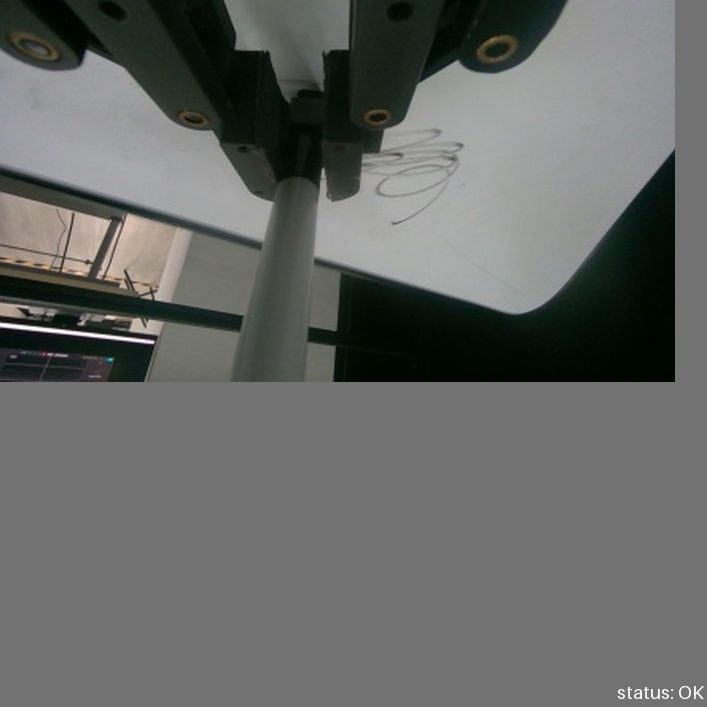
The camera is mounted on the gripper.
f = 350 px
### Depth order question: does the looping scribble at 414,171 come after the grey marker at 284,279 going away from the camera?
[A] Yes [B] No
[A]

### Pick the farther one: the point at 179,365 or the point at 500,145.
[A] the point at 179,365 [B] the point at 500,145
[A]

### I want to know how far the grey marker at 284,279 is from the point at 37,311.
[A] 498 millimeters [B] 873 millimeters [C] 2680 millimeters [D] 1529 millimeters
[D]

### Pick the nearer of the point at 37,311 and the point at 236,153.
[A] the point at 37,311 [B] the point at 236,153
[B]

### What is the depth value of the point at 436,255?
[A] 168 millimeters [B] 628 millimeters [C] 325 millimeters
[A]

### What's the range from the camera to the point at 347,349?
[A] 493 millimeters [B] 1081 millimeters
[B]

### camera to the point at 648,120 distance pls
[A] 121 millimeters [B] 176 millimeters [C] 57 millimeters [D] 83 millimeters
[B]

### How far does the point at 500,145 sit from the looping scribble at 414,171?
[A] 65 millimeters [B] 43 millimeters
[B]

